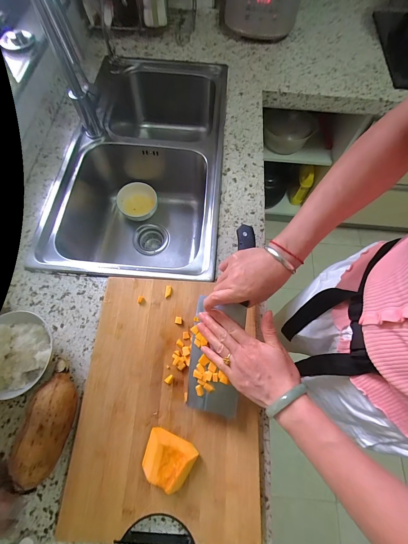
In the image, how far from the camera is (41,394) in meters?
0.40

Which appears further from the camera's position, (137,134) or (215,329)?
(137,134)

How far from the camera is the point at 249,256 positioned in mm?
372

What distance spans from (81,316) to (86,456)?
0.762 ft

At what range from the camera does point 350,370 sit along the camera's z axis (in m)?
0.36

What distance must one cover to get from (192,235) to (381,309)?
0.59 metres

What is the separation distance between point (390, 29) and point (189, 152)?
95.7cm

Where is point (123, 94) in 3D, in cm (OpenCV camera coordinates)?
(-26.5, -58.8, 83.7)

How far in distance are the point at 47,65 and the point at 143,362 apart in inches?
32.08

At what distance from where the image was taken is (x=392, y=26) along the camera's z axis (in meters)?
0.93

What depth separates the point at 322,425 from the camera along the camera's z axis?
0.978 feet

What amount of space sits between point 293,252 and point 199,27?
97.7 cm

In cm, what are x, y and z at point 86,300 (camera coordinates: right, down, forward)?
(-23.6, 5.7, 50.9)

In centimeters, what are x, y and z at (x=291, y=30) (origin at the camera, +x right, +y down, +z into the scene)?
(30.8, -84.6, 88.6)

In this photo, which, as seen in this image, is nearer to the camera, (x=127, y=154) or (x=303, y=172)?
(x=127, y=154)

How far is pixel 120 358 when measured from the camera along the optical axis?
0.45m

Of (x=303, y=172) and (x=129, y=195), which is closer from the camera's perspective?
(x=129, y=195)

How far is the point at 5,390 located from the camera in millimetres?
409

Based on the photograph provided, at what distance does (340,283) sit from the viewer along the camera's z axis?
1.355 ft

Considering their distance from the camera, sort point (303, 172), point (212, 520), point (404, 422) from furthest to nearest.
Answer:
point (303, 172), point (212, 520), point (404, 422)

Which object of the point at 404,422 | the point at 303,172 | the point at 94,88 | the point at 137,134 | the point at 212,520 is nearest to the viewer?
the point at 404,422

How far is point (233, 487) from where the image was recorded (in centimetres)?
38.5

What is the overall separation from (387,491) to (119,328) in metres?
0.42
